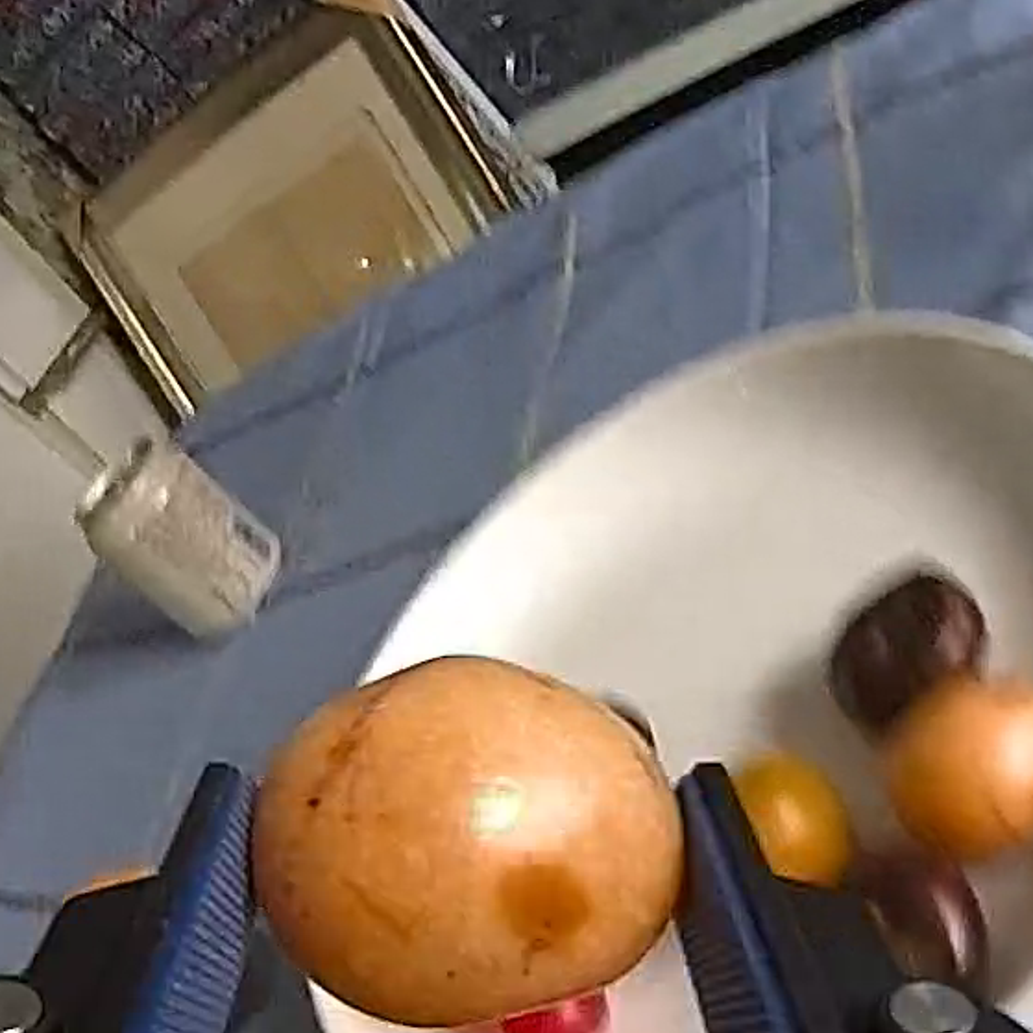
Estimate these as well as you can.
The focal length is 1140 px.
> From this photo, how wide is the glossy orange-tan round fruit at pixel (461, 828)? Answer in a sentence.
Side to side, the width of the glossy orange-tan round fruit at pixel (461, 828) is about 0.043 metres.
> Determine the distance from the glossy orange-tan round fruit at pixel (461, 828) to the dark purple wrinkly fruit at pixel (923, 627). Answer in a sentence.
The distance of the glossy orange-tan round fruit at pixel (461, 828) from the dark purple wrinkly fruit at pixel (923, 627) is about 0.175 metres.
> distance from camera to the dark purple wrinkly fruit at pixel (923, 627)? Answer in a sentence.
The estimated depth of the dark purple wrinkly fruit at pixel (923, 627) from the camera is 0.243 metres.
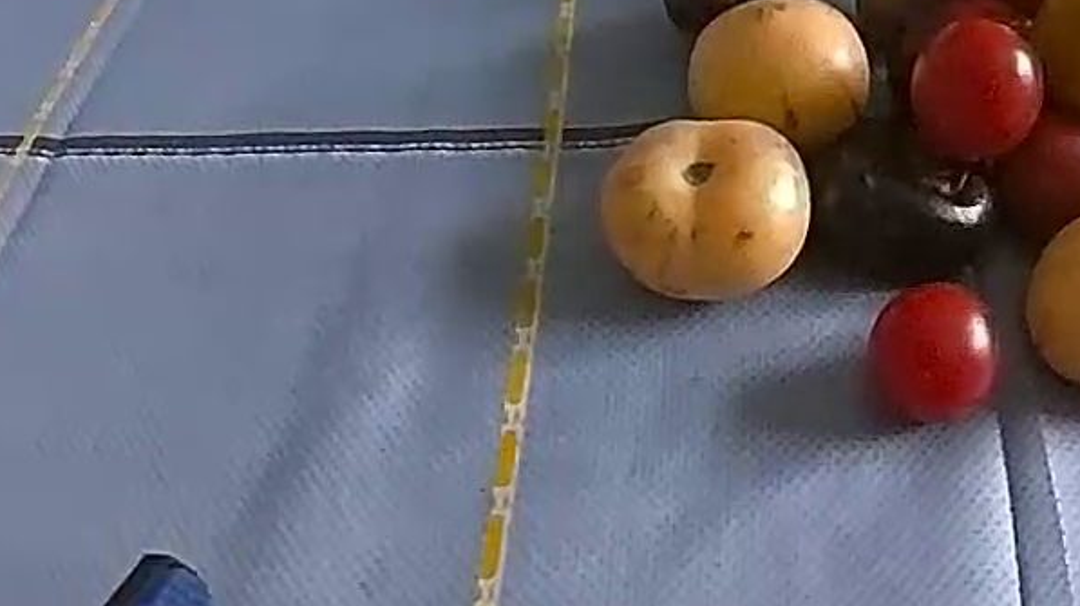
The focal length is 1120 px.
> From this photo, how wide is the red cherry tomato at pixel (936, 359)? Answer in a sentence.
Side to side, the width of the red cherry tomato at pixel (936, 359) is about 0.026 metres.
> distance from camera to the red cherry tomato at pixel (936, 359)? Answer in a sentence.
The estimated depth of the red cherry tomato at pixel (936, 359) from the camera is 0.214 metres.
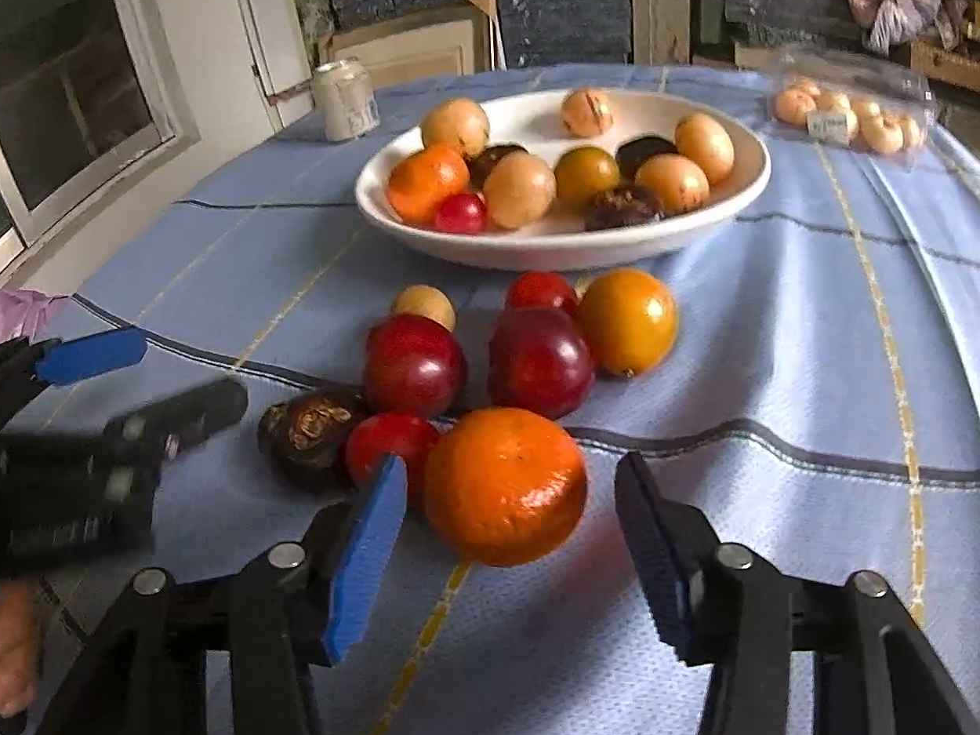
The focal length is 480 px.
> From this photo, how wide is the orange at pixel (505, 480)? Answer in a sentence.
Side to side, the width of the orange at pixel (505, 480) is about 0.043 metres.
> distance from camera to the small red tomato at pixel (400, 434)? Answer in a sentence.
The estimated depth of the small red tomato at pixel (400, 434) from the camera is 0.145 metres.
